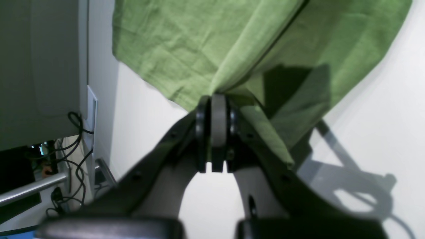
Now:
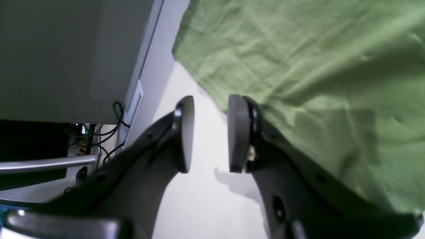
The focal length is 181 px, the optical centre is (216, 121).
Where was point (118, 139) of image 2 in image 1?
[85, 148]
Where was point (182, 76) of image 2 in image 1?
[128, 75]
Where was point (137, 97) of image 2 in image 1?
[92, 102]
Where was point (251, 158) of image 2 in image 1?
on the gripper
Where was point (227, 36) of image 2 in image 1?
[155, 34]
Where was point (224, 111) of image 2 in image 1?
[170, 98]
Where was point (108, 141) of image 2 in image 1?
[74, 153]
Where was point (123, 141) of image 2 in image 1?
[91, 148]
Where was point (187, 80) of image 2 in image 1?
[133, 77]
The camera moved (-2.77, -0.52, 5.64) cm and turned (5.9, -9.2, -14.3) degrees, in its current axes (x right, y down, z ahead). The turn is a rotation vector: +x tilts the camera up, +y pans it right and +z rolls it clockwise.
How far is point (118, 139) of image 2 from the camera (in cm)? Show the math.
In image 1: (85, 148)
Lens distortion: small
Corrected for the turn = (85, 148) rotated by (-5.9, 9.2, 14.3) degrees = (119, 136)
Shift in y = 136 - 139 = -3 px, too small to triangulate
Depth ≈ 62.0 cm
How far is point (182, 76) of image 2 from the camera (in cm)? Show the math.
In image 1: (128, 75)
Lens distortion: small
Corrected for the turn = (128, 75) rotated by (-5.9, 9.2, 14.3) degrees = (173, 81)
Shift in x = 173 - 182 = -9 px, too small to triangulate
Depth ≈ 30.5 cm
